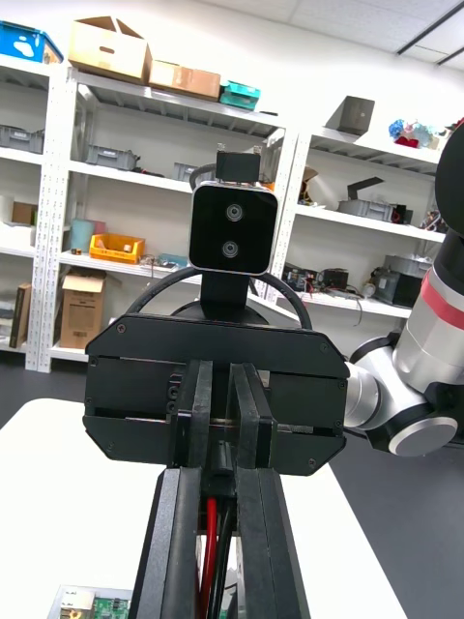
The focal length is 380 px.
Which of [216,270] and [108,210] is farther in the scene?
[108,210]

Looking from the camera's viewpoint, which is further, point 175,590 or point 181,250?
point 181,250

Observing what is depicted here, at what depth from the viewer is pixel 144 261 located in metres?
2.518

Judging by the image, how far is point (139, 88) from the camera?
2.062 meters

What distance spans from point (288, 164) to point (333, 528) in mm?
2157

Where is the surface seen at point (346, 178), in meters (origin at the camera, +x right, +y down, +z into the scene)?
(0.876, -0.966, 2.812)

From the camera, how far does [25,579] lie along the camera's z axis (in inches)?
19.53

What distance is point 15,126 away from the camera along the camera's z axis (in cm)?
226.8

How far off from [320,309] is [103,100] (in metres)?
2.035

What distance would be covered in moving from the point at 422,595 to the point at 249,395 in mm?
1714

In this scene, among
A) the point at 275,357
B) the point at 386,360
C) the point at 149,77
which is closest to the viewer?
the point at 275,357

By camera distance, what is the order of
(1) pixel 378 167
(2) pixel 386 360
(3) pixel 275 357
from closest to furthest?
(3) pixel 275 357, (2) pixel 386 360, (1) pixel 378 167

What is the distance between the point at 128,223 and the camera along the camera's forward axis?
2657 mm

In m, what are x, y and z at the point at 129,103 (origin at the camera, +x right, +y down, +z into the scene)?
(-0.605, -1.239, 2.282)

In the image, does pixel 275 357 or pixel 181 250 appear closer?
pixel 275 357

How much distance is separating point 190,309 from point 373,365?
292 mm

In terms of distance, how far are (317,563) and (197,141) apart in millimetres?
2509

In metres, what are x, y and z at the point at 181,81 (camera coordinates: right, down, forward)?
(-0.255, -1.215, 2.017)

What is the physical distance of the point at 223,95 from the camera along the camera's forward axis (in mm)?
2076

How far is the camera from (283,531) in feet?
0.281

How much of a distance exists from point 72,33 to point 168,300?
63.97 inches

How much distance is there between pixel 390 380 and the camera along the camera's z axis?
415mm

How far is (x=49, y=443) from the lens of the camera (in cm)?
77.1
